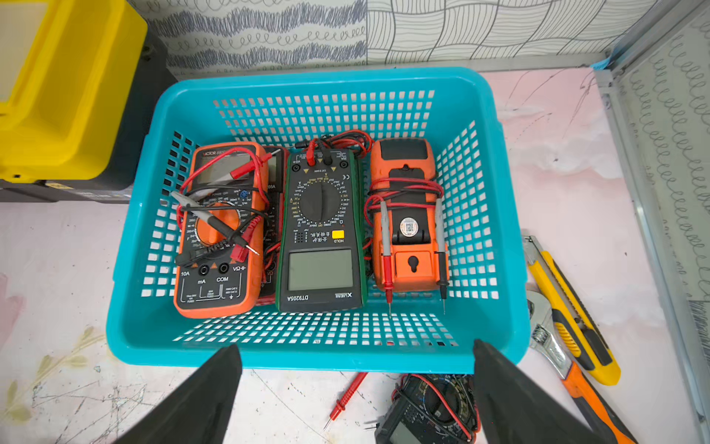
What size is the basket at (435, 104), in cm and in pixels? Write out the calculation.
Actual size ~ 35.8 cm
Opposite edges: (127, 215), (517, 222)
Size in the image = sqrt((517 - 127)**2 + (222 - 215)**2) = 390 px
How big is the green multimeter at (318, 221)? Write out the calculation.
Actual size ~ 16.4 cm
Opposite edges: (316, 152), (322, 311)
Size in the image = sqrt((322 - 316)**2 + (311 - 152)**2) = 159 px
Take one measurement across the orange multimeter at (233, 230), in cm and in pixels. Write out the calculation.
Actual size ~ 7.9 cm
Opposite edges: (182, 227), (263, 232)
Size in the image = sqrt((263 - 182)**2 + (232 - 227)**2) = 81 px
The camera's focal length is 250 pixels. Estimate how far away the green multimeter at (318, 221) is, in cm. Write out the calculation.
Depth = focal length * actual size / size in the image = 250 * 16.4 / 159 = 25.8 cm
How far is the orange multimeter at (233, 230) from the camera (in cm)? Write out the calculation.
Depth = focal length * actual size / size in the image = 250 * 7.9 / 81 = 24.4 cm
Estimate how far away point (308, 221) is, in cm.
26.0
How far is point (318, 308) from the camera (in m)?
0.232
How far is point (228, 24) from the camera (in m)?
0.349
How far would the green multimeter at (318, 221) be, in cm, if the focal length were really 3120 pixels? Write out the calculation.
Depth = focal length * actual size / size in the image = 3120 * 16.4 / 159 = 321.8 cm
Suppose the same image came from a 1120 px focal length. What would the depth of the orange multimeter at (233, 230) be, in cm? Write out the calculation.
Depth = focal length * actual size / size in the image = 1120 * 7.9 / 81 = 109.2 cm
